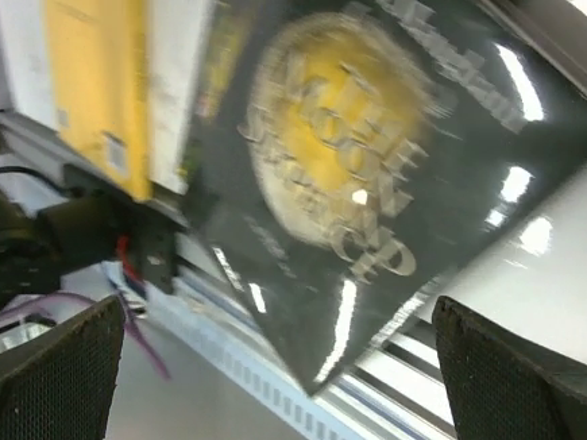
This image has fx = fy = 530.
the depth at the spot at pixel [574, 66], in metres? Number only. 0.184
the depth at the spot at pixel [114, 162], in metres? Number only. 0.433
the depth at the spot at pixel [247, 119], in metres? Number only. 0.265
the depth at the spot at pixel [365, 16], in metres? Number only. 0.199
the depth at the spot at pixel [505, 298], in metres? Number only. 0.230
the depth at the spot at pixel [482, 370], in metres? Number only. 0.112
